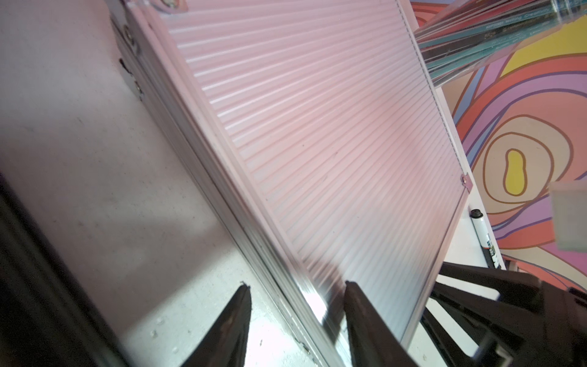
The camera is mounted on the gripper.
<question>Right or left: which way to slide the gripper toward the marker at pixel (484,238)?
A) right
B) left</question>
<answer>A</answer>
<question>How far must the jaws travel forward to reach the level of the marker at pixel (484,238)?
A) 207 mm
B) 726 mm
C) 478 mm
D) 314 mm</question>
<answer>A</answer>
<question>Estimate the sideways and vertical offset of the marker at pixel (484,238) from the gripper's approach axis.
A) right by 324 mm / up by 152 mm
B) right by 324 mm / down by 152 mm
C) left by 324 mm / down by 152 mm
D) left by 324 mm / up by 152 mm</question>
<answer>B</answer>
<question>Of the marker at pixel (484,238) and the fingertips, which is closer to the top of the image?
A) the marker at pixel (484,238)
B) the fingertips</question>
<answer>A</answer>
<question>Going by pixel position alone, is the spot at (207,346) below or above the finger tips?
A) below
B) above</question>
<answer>A</answer>
